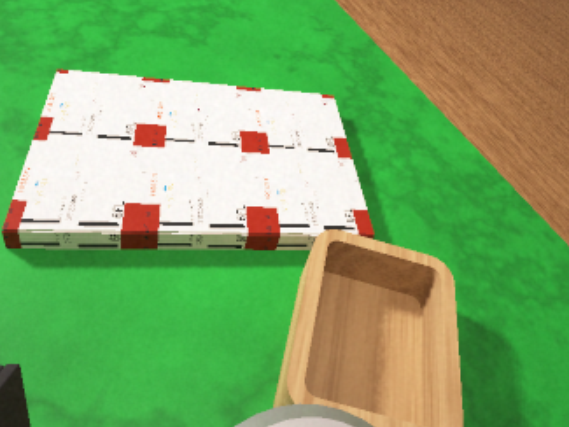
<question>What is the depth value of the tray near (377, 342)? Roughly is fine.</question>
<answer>~27 centimeters</answer>
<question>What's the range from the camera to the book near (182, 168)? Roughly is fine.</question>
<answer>~30 centimeters</answer>
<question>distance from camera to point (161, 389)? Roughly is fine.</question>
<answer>~24 centimeters</answer>
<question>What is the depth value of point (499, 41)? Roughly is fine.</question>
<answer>~245 centimeters</answer>
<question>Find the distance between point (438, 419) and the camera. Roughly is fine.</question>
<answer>~23 centimeters</answer>
